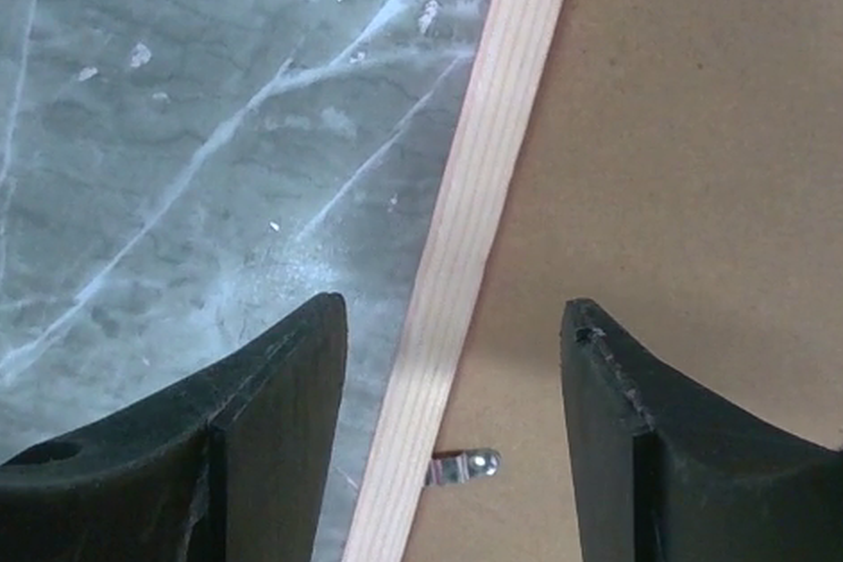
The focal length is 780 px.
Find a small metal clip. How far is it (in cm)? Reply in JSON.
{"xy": [455, 468], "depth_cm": 19.7}
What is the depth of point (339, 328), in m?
0.14
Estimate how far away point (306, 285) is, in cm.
19.5
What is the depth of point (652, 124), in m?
0.18
